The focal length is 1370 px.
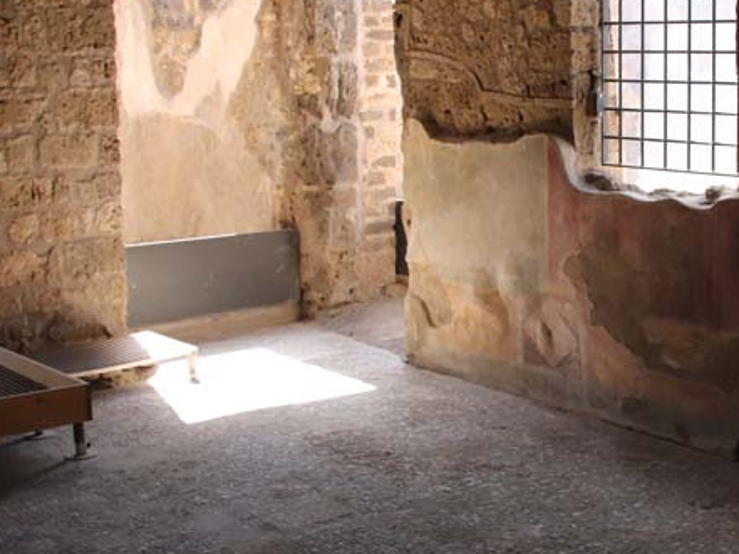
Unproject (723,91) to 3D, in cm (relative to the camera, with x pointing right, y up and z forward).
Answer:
(167, 88, 633)

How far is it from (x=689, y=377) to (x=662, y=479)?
0.53m

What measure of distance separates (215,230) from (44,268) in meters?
1.56

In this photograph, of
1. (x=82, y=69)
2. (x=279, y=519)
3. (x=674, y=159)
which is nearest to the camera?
(x=279, y=519)

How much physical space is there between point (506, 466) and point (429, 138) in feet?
6.77

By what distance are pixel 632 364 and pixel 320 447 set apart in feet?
4.65

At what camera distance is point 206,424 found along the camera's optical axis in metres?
6.52

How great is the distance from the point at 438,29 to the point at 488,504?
273 cm

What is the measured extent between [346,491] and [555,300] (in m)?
1.55

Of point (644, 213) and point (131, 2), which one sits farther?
point (131, 2)

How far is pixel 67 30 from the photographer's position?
23.9ft

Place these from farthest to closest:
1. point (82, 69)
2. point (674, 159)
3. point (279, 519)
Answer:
point (82, 69)
point (674, 159)
point (279, 519)

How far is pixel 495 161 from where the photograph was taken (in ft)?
21.9

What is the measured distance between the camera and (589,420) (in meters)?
6.29

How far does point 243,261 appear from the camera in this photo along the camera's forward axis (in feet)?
28.4

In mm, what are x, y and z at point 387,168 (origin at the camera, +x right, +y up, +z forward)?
(125, 719, 9084)

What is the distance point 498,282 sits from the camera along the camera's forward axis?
6.78m

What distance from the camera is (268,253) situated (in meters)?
8.76

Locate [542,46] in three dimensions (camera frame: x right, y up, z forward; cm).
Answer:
(80, 108, 635)

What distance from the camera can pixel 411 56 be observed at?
7165 mm

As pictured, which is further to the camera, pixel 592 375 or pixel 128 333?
pixel 128 333

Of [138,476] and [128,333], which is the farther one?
[128,333]

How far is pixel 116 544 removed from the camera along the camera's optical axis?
5035 millimetres
